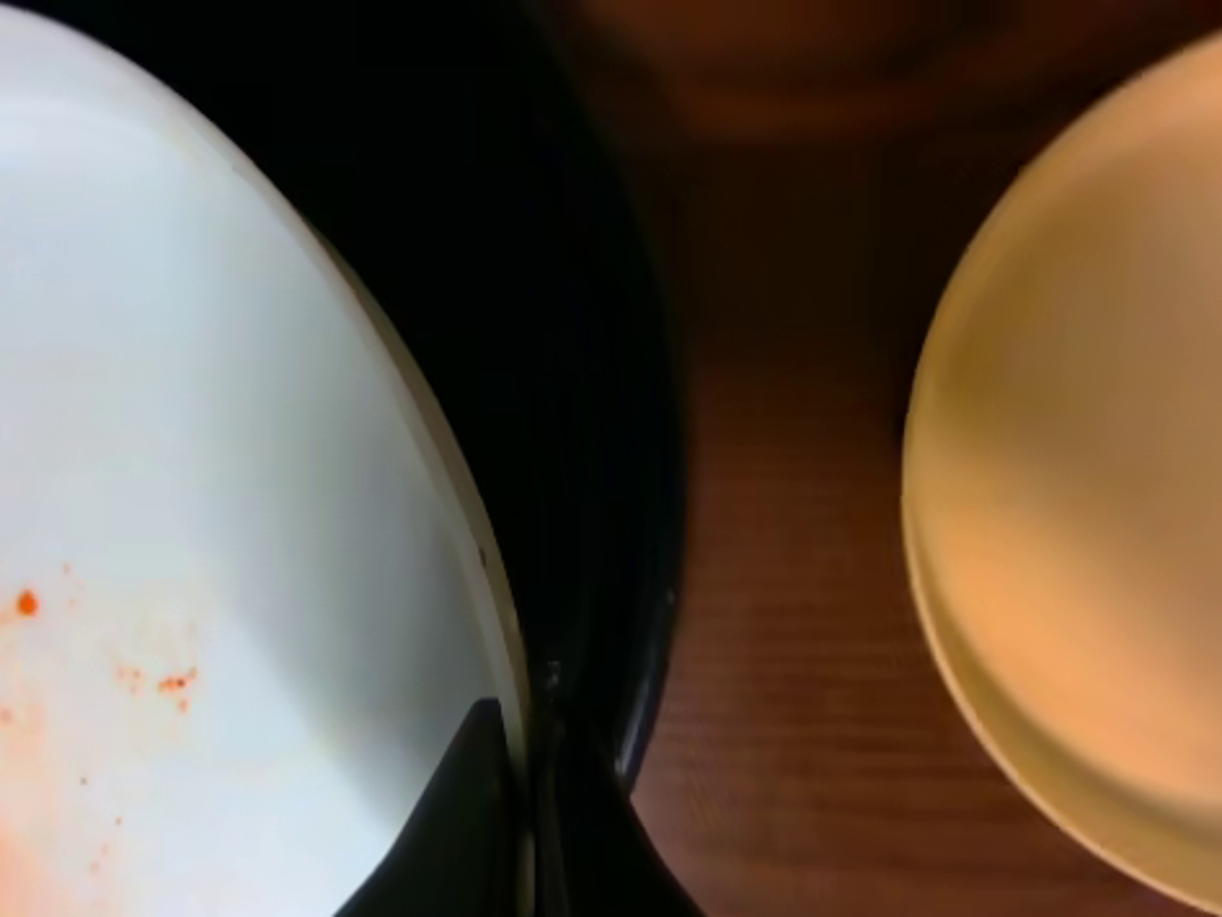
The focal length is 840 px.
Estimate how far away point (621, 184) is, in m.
0.187
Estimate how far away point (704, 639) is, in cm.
19.2
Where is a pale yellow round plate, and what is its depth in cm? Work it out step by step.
Location: (1143, 517)
Edge pixels: (1125, 86), (1125, 871)
Apparent size = 871 - 86 = 785 px
True size ~ 16.1 cm
Distance from the camera = focal length * true size / apparent size = 840 * 16.1 / 785 = 17.2 cm
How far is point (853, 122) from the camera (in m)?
0.184
